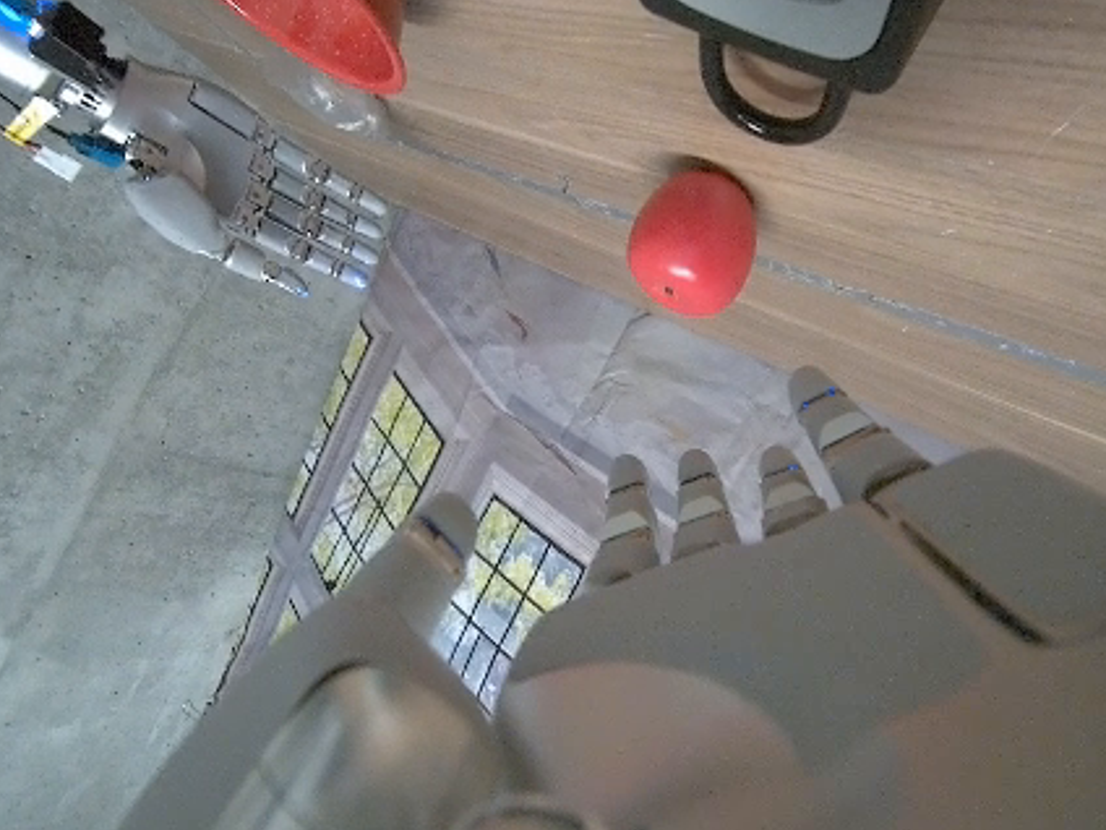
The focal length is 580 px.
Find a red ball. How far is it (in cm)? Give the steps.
Position in the image: (692, 230)
Opposite edges: (629, 242), (755, 242)
Apparent span = 755 − 629 = 126 px
Actual span ≈ 7.4 cm
Depth = focal length × actual span / apparent span = 580 × 7.4 / 126 = 34.1 cm
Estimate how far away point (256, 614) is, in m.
0.97
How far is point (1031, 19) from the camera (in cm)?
17.0
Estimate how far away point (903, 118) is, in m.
0.23
